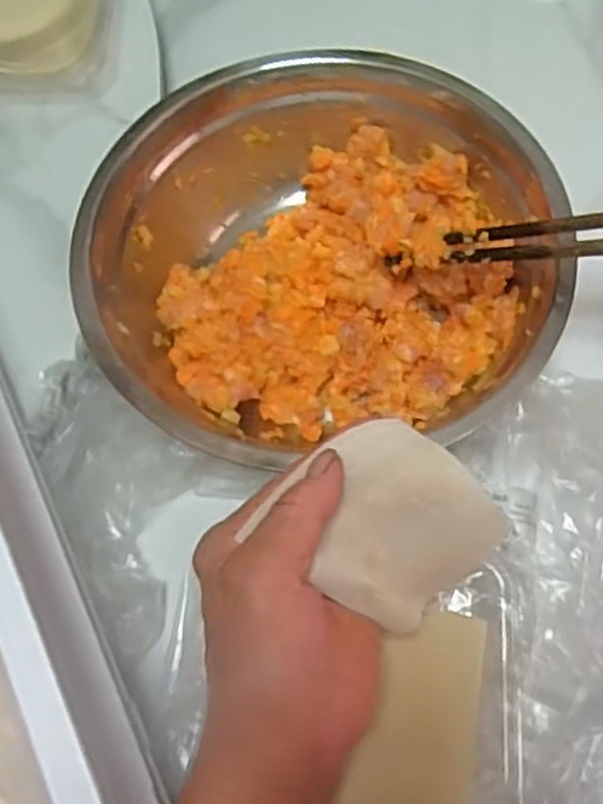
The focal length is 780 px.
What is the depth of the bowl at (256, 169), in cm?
39.9
